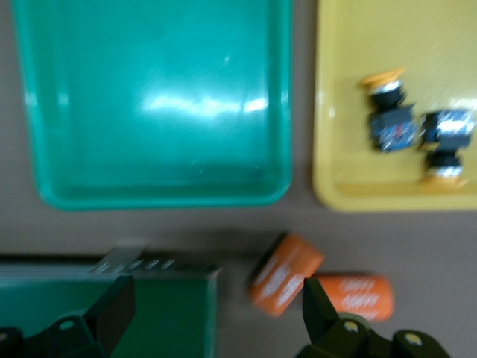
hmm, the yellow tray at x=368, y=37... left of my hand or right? right
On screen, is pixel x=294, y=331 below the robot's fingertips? yes
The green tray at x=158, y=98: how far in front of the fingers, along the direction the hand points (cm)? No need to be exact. 15 centimeters
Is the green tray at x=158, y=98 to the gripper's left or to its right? left
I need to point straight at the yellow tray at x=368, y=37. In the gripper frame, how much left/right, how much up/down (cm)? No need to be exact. right: 14 centimeters, then up: 19 centimeters
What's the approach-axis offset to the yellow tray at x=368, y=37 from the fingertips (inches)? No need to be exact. 6 inches
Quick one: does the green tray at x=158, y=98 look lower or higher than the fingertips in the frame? higher
